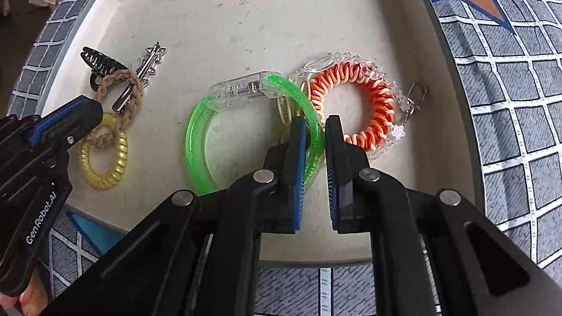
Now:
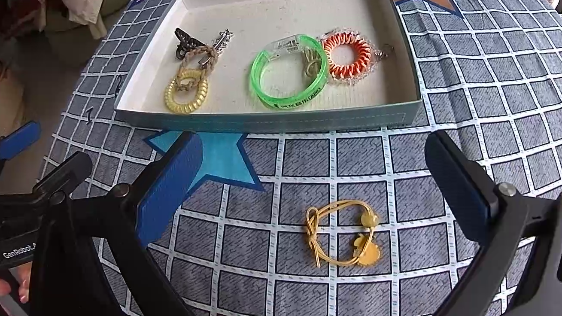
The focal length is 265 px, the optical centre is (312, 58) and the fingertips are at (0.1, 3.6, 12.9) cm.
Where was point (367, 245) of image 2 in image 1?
out of view
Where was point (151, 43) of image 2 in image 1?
[67, 56]
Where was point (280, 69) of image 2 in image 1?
[235, 126]
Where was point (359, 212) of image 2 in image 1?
out of view
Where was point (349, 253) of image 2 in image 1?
out of view
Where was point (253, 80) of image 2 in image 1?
[190, 150]
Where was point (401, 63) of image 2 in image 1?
[446, 129]
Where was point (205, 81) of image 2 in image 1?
[123, 140]
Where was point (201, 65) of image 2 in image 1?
[115, 109]
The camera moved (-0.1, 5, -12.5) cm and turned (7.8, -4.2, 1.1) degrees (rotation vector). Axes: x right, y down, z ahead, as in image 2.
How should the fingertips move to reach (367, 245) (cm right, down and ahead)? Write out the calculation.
In image 1: out of view, so can't triangulate
Depth by eye ≈ 14.3 cm
Right of the camera ≈ 3.7 cm
Down from the camera ≈ 12.6 cm
From the fingertips = (right, down, depth) - fingertips = (3.7, 12.6, 14.3) - (0.1, 3.6, 12.9) = (3.6, 9.0, 1.4) cm
Between the fingers? no
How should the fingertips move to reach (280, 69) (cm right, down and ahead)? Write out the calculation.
In image 1: (235, 126)
Lens distortion: small
Corrected for the turn = (235, 126) rotated by (-7.8, 4.2, -1.1) degrees = (254, 166)
Disparity in y = 166 - 69 = 97 px
Pixels from centre = 166 - 58 = 108 px
Depth = (focal length * move down - pixels from centre * move ahead) / disparity = (265 * 5 - 108 * (-12.5)) / 97 = (1325 - (-1350)) / 97 = 2675 / 97 = 27.6 cm
Right of the camera = (x - centre x) * depth / focal length = (280 - 312) * 27.6 / 265 = -3.3 cm
Down from the camera = (y - centre y) * depth / focal length = (69 - 58) * 27.6 / 265 = 1.1 cm
From the fingertips = (right, down, depth) - fingertips = (-3.3, 1.1, 27.6) - (0.1, 3.6, 12.9) = (-3.4, -2.5, 14.7) cm
Between the fingers? no
